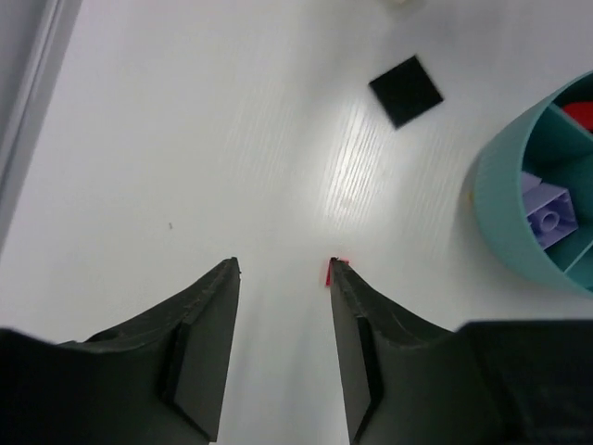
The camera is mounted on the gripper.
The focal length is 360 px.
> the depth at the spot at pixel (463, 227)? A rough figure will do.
0.31 m
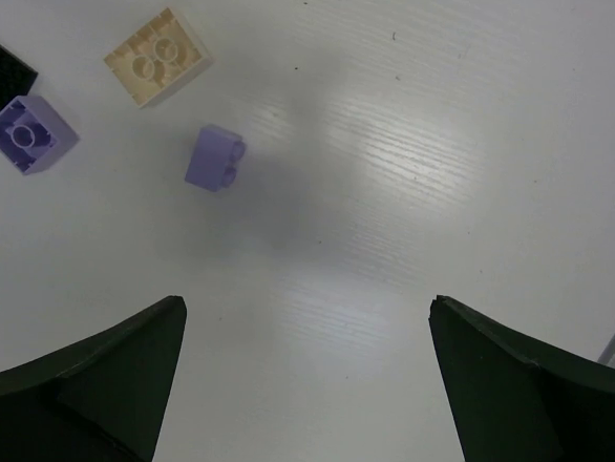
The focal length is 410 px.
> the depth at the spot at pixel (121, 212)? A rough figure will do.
0.27 m
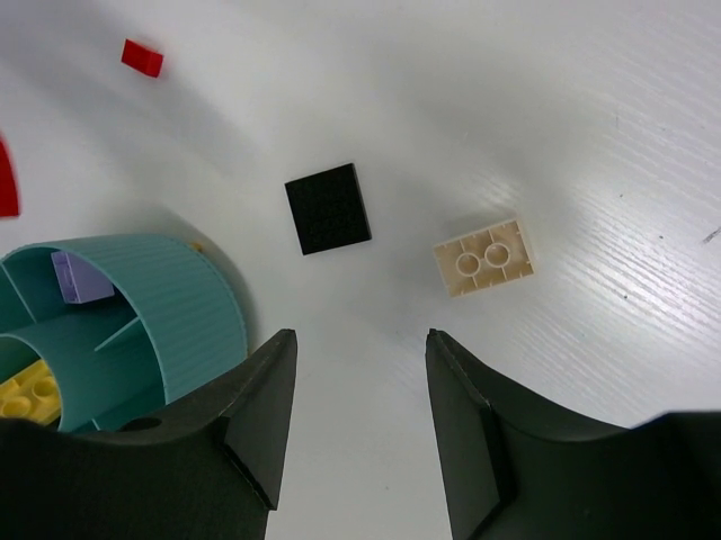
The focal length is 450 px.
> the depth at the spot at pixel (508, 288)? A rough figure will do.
0.25 m
